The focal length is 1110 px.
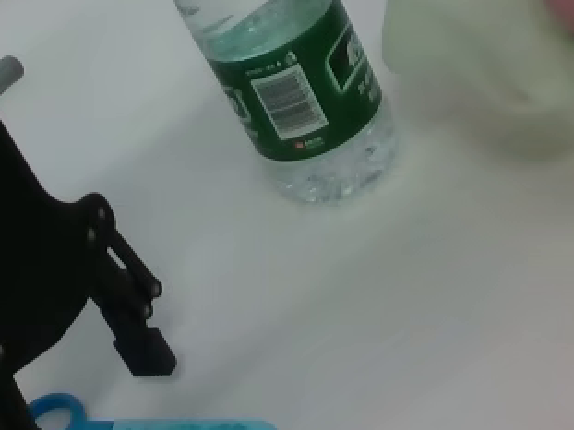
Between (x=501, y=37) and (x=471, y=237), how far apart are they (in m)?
0.11

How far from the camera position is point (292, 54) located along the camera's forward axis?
1.406 feet

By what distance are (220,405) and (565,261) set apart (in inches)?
5.25

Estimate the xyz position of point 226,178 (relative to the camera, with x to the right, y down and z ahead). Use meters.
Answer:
(-0.029, -0.017, 0.525)

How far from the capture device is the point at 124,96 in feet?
2.06

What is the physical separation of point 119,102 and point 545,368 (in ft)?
1.08

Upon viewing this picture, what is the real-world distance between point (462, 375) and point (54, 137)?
1.066ft

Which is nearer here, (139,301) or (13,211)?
(13,211)

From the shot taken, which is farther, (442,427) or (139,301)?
(139,301)

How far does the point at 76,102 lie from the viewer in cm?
64.7

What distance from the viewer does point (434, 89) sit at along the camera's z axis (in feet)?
1.67

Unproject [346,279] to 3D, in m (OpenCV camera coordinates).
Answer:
(0.023, 0.025, 0.440)

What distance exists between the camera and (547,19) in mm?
493

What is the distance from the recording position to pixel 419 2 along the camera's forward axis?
1.590ft

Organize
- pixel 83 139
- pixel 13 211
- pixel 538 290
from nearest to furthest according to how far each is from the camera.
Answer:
1. pixel 13 211
2. pixel 538 290
3. pixel 83 139

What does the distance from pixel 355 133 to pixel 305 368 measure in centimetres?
10.2

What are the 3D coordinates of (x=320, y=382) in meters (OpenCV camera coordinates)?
(0.012, 0.060, 0.404)

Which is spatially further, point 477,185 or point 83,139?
point 83,139

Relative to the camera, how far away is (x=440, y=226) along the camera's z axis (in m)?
0.44

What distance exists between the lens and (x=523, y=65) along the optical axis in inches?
19.05

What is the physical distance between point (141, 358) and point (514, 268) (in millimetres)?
142

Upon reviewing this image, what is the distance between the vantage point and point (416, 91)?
0.51 meters

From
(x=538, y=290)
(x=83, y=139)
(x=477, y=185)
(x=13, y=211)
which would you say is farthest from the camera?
(x=83, y=139)
